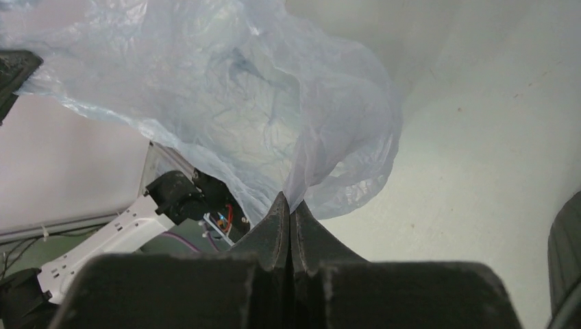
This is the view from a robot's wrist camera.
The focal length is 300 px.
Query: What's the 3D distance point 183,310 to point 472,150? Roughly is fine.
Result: Approx. 40 centimetres.
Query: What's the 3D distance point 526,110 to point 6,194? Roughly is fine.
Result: Approx. 90 centimetres.
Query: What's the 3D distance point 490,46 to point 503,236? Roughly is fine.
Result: Approx. 22 centimetres.
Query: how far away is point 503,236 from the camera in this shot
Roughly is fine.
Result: Approx. 34 centimetres.
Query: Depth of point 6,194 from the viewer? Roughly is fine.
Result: Approx. 60 centimetres.
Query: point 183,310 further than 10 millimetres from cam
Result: Yes.
